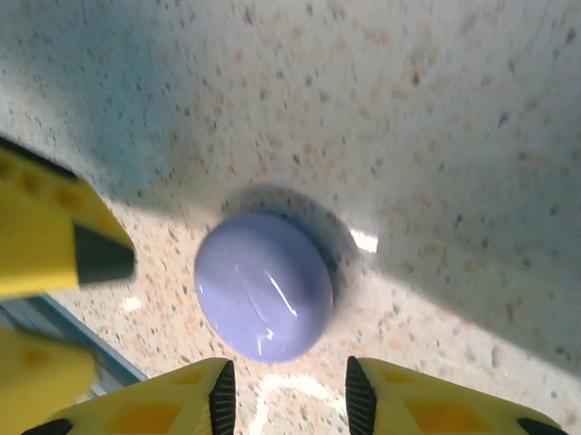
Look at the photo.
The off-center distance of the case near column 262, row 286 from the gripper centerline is 0.8 centimetres to the left.
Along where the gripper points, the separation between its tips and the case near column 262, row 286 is 3.0 centimetres.
